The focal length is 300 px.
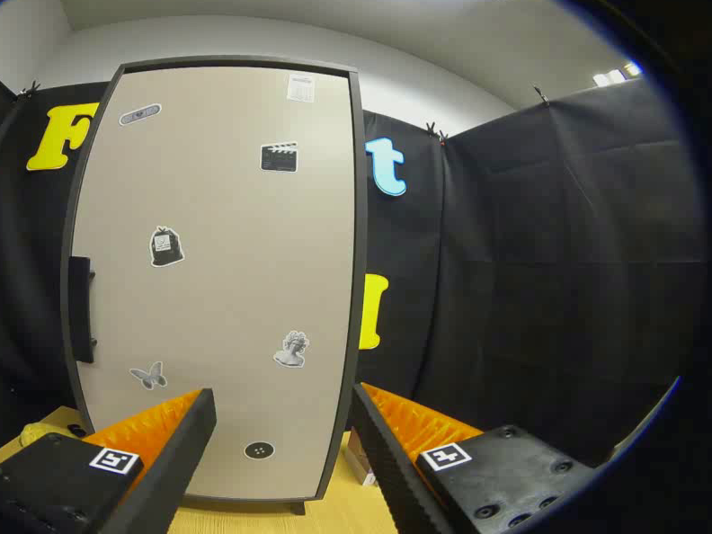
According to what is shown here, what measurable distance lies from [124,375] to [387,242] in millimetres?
994

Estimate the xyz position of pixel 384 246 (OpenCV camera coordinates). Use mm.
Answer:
(110, -86, 1114)

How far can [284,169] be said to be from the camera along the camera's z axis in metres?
0.314

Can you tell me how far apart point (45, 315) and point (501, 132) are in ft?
5.745

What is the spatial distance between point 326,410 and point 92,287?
341 mm

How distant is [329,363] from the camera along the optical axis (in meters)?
0.339

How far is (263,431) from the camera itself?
1.034 feet

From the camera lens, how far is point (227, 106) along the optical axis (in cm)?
28.8

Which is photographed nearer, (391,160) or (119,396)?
(119,396)

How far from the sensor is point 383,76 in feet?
3.881

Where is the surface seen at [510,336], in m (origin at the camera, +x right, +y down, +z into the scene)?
(0.529, 0.254, 0.848)

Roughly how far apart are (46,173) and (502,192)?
1595mm

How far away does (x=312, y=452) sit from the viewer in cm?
34.3

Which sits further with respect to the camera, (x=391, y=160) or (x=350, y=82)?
(x=391, y=160)

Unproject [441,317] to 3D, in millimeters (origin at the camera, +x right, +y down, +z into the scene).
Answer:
(360, 230, 1149)

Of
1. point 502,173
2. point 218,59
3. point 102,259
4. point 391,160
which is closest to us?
point 102,259

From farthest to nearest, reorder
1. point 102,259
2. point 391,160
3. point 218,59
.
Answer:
point 391,160 → point 218,59 → point 102,259

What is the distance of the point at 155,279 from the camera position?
0.858 ft

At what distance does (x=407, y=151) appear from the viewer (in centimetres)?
117.6

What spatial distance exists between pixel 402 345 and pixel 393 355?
0.058 meters

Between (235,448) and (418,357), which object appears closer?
(235,448)

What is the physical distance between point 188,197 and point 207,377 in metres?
0.238

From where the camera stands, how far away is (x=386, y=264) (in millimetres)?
1118
